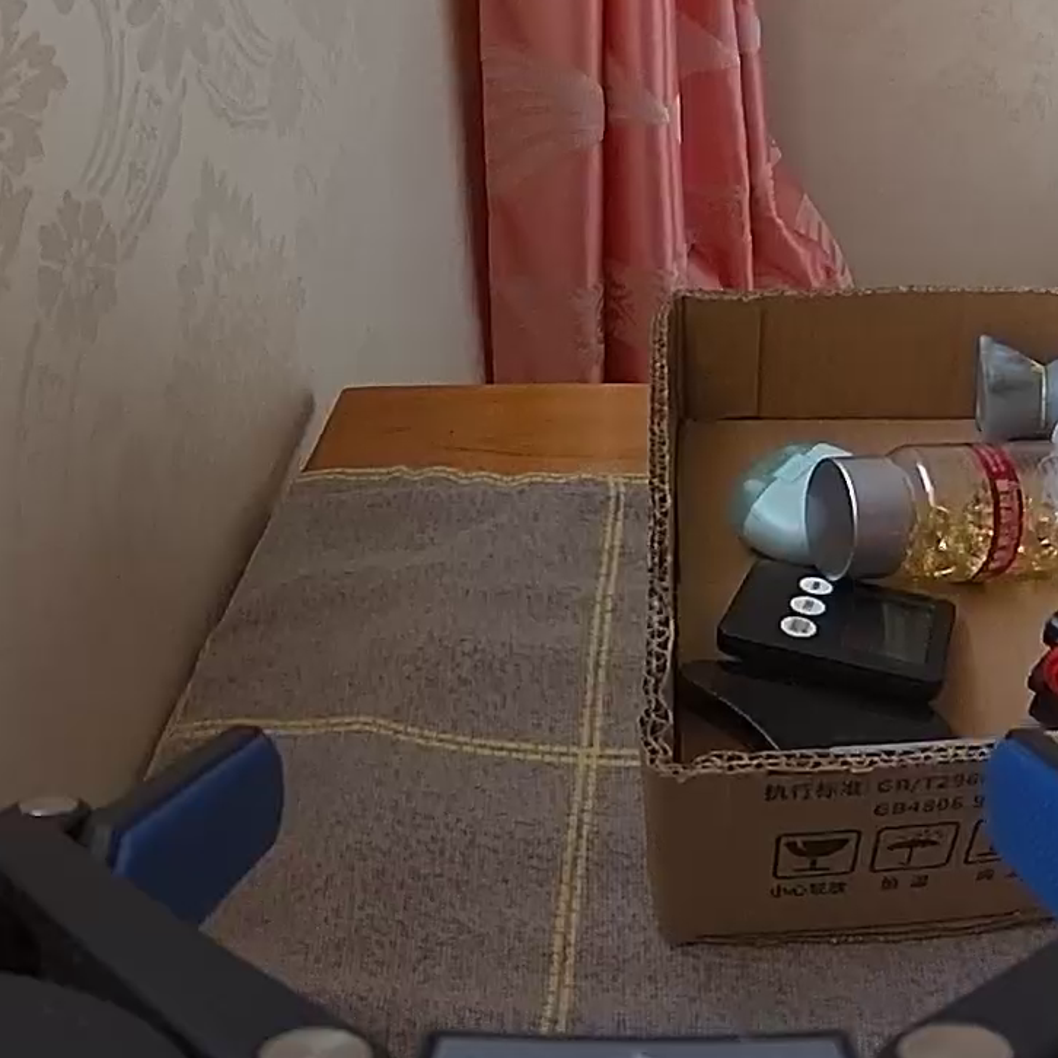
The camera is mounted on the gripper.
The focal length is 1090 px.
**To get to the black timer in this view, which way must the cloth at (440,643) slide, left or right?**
Right.

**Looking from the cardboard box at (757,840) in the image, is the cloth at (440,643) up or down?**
Up.

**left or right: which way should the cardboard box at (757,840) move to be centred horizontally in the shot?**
Left.

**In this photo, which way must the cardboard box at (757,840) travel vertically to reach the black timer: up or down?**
Up.

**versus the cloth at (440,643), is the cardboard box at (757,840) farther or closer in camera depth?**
Closer.

